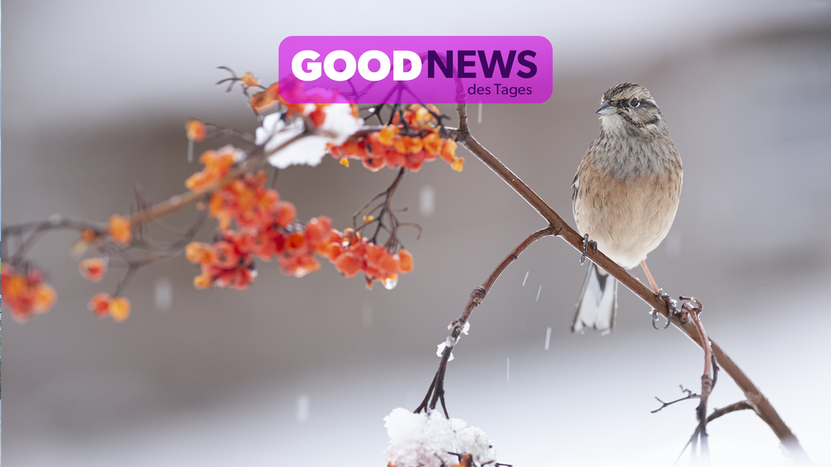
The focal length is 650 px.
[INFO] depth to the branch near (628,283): 33.7 centimeters
